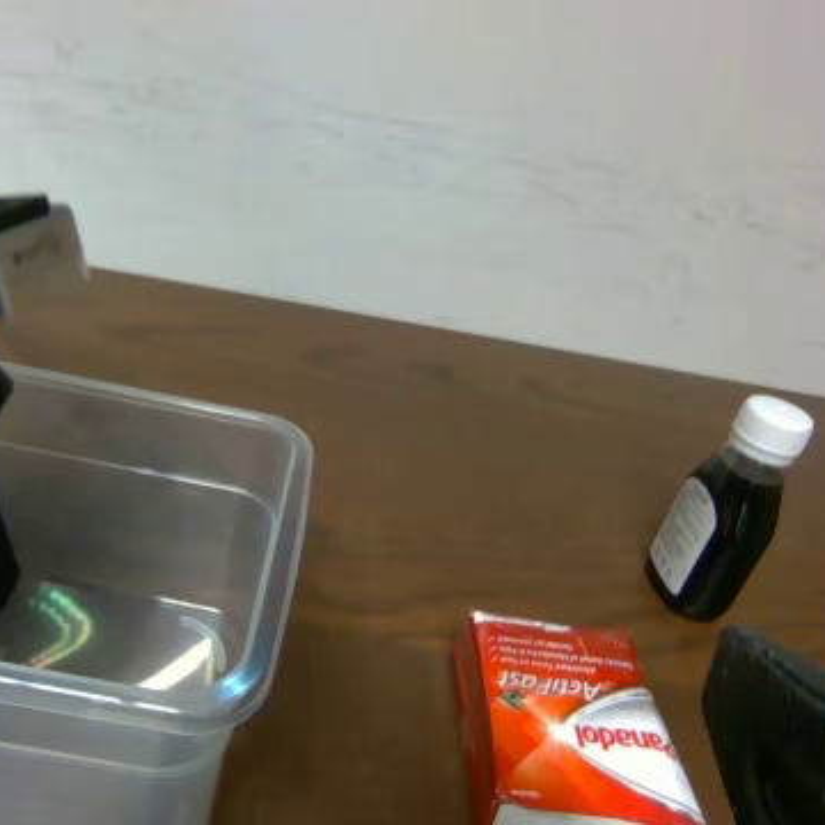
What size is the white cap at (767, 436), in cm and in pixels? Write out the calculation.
Physical size ≈ 2.9 cm
Edges: (757, 459), (785, 401)
Size in pixels = √((785 - 757)² + (459 - 401)²) = 64 px
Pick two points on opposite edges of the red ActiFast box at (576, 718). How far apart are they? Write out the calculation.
Physical size ≈ 6.9 cm
Edges: (464, 718), (661, 718)
Size in pixels = 661 - 464 = 197 px
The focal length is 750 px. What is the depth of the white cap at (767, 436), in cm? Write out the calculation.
Distance = focal length · physical size / size in pixels = 750 · 2.9 / 64 = 34.0 cm
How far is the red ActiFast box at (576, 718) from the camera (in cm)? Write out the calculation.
Distance = focal length · physical size / size in pixels = 750 · 6.9 / 197 = 26.3 cm
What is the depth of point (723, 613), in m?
0.37
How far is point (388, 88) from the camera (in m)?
0.53
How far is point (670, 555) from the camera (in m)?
0.37
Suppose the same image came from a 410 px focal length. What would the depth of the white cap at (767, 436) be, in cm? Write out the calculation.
Distance = focal length · physical size / size in pixels = 410 · 2.9 / 64 = 18.6 cm
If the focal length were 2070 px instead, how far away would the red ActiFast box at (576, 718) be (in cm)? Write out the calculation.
Distance = focal length · physical size / size in pixels = 2070 · 6.9 / 197 = 72.5 cm
